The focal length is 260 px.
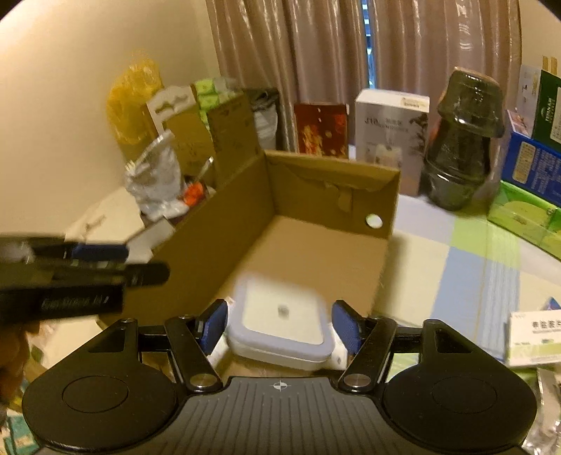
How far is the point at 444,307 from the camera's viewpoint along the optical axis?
295 mm

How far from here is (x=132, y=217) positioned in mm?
1088

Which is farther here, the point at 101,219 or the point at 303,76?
the point at 303,76

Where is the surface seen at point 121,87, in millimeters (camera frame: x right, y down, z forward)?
(-826, -813, 1013)

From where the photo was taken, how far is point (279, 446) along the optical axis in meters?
0.04

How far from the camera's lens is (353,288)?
341 mm

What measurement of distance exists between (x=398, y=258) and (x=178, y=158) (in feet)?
3.48

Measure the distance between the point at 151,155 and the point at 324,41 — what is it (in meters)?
1.09

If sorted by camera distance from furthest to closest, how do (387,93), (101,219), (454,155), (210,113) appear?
(101,219)
(210,113)
(387,93)
(454,155)

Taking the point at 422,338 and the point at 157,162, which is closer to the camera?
the point at 422,338

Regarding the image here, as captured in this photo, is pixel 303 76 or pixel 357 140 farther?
pixel 303 76

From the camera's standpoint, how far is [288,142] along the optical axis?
159.4cm

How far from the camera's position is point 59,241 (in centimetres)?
15.8

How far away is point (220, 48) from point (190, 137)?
0.95 meters

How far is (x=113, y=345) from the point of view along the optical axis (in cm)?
7.1

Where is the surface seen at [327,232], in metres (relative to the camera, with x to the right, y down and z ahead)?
(0.079, -0.016, 0.425)

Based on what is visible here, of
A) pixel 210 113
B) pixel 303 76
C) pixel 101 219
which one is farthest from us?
pixel 303 76

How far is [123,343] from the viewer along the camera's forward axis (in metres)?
0.07

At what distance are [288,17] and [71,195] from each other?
5.188 ft

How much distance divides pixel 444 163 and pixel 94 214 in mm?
1551

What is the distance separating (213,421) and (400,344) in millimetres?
70

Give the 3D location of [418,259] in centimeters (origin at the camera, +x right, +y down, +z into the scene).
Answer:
(21.1, 2.6, 36.0)

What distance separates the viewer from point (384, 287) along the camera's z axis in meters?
0.34
